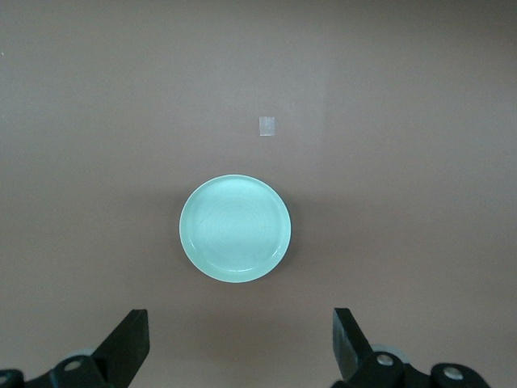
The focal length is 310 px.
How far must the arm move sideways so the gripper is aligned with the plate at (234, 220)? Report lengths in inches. left 1.4 inches
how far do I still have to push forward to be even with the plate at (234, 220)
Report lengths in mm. 365 millimetres
